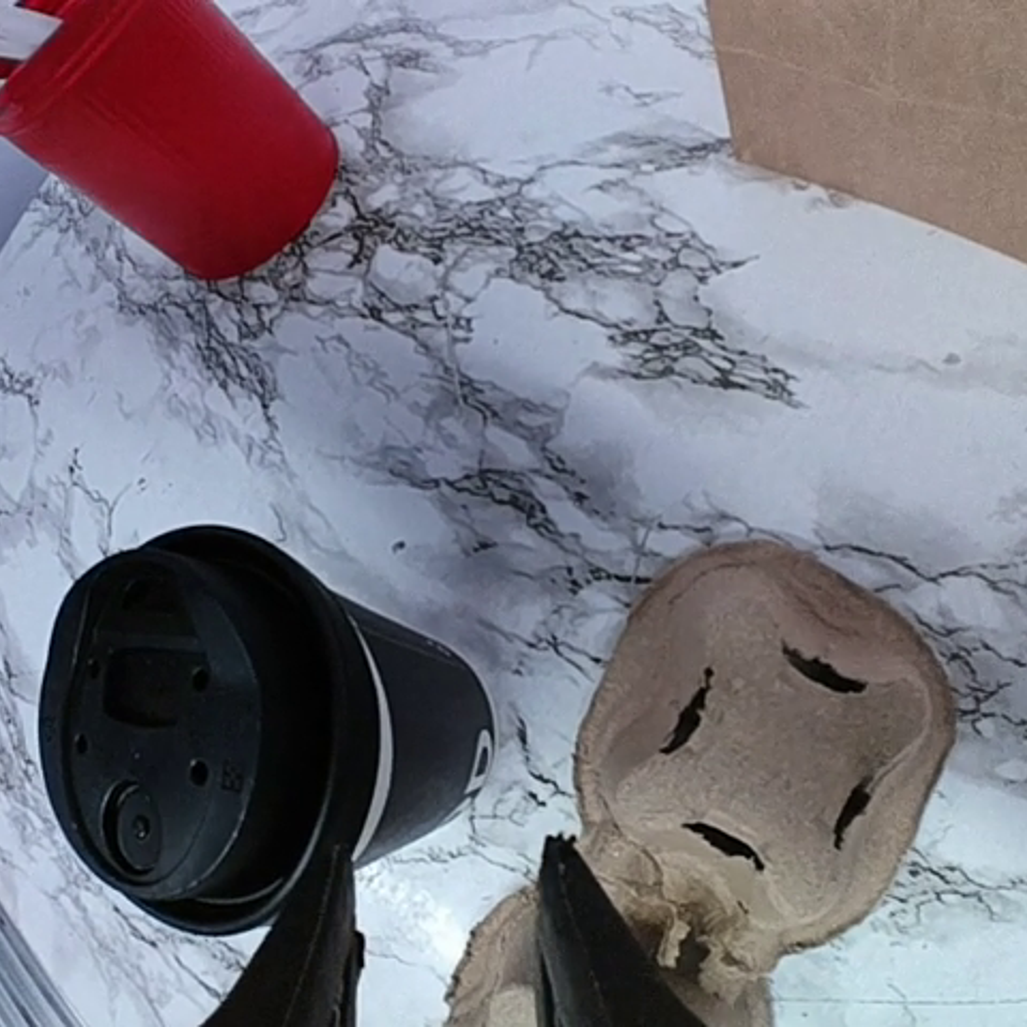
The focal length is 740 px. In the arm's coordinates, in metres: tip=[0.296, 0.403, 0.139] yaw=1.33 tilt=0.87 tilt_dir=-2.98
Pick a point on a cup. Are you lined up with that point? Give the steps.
Cup: pixel (242, 722)
Spot straight below the gripper: (610, 808)
Offset right in the picture ≈ -0.040 m
Offset up in the picture ≈ 0.023 m
Picture right, in the arm's axes = (cos(yaw), sin(yaw)) = (cos(1.33), sin(1.33)) = (0.238, 0.971)
Picture up, in the arm's axes = (-sin(yaw), cos(yaw)) = (-0.971, 0.238)
Move = offset right × picture right + offset up × picture up = -0.040 × (0.238, 0.971) + 0.023 × (-0.971, 0.238) = (-0.032, -0.033) m
New position = tip + move = (0.296, 0.403) + (-0.032, -0.033) = (0.264, 0.370) m
Length of the move = √((-0.032)² + (-0.033)²) = 0.046 m
Lined up (within 0.02 m)? 0.046 ≥ 0.02, so no
